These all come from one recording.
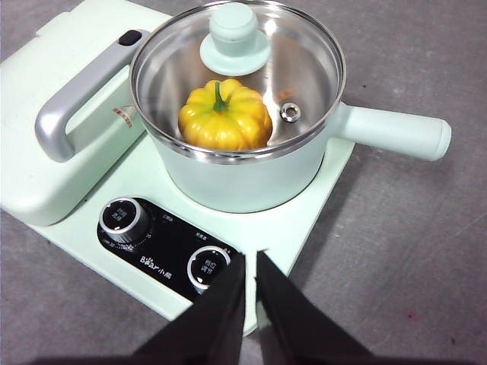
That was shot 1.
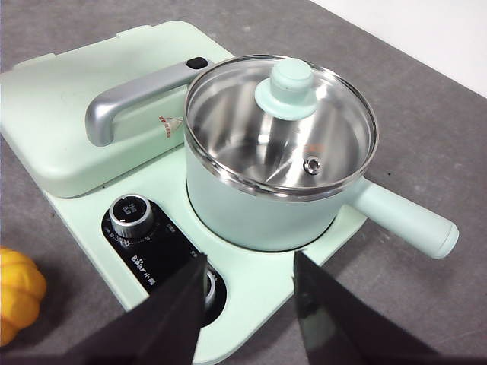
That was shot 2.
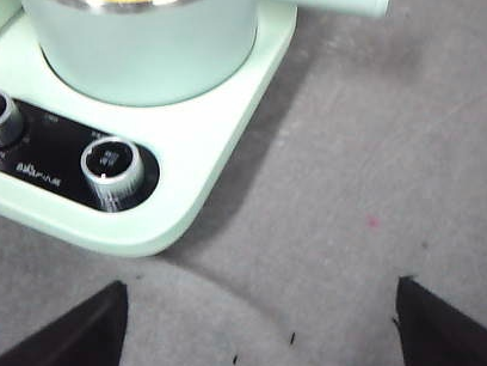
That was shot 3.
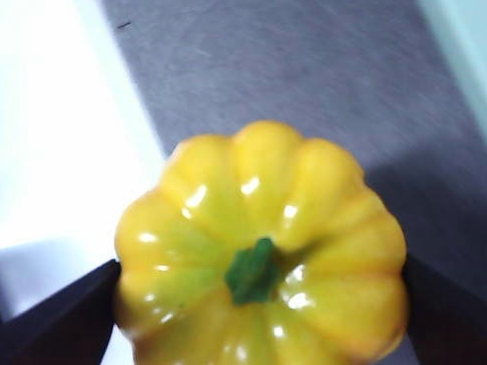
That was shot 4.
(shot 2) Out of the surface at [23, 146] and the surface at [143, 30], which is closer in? the surface at [23, 146]
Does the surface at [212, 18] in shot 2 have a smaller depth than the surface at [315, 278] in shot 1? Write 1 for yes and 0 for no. 0
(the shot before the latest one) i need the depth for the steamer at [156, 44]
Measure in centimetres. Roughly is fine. 31 cm
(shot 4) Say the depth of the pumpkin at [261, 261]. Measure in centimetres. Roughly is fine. 10 cm
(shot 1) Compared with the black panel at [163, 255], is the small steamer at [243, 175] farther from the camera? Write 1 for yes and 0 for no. 0
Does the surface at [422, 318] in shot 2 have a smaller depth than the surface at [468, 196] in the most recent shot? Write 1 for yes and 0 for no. 0
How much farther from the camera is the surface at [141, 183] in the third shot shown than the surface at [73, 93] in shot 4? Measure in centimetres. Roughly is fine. 6 cm
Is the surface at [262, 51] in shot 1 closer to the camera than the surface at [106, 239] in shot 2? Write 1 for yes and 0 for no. 1
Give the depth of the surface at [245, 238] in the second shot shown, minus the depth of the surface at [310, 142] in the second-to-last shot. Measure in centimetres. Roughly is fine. -12 cm
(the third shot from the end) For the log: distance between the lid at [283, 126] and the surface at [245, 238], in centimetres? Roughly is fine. 10 cm
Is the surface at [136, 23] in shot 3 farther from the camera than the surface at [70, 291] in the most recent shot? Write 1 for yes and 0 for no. 1
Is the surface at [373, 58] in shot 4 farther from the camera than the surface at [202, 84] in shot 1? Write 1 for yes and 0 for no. 0
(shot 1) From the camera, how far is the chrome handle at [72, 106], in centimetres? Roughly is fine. 27 cm
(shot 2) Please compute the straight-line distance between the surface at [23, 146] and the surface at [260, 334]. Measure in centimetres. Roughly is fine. 27 cm
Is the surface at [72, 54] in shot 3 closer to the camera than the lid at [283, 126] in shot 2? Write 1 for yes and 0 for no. 0
